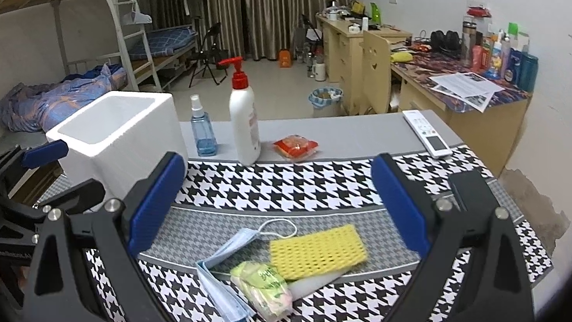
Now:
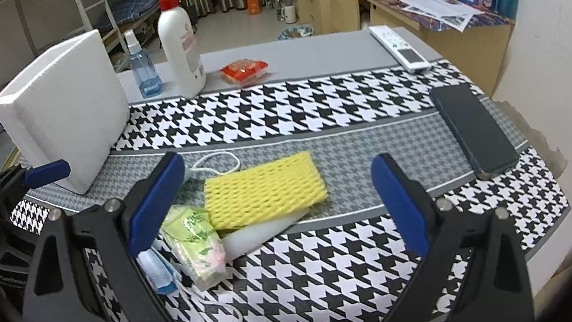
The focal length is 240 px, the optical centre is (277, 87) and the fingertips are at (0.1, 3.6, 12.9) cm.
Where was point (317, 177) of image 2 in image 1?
[361, 245]
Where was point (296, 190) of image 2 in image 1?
[345, 253]
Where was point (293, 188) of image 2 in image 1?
[344, 252]
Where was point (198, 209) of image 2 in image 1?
[268, 264]
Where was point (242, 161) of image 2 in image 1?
[298, 228]
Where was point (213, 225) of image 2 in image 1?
[282, 277]
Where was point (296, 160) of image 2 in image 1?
[344, 230]
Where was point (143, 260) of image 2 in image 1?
[217, 300]
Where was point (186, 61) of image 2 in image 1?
[250, 135]
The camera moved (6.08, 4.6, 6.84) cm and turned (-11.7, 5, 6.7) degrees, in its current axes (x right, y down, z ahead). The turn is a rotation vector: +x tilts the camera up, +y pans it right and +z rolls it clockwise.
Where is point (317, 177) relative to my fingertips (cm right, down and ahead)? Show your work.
Same point in image 1: (361, 245)
Lens distortion: too large to triangulate
Depth by eye ≈ 19.3 cm
Right of the camera ≈ 3.4 cm
Down from the camera ≈ 7.7 cm
From the fingertips = (right, down, depth) - fingertips = (3.4, 7.7, 19.3) - (0.1, 3.6, 12.9) = (3.3, 4.1, 6.4) cm
Would closing now pinch that exact spot? no
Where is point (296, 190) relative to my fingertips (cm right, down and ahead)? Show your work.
Same point in image 1: (345, 253)
Lens distortion: too large to triangulate
Depth by eye ≈ 18.8 cm
Right of the camera ≈ 1.6 cm
Down from the camera ≈ 8.6 cm
From the fingertips = (right, down, depth) - fingertips = (1.6, 8.6, 18.8) - (0.1, 3.6, 12.9) = (1.5, 5.0, 5.9) cm
Would closing now pinch that exact spot? no
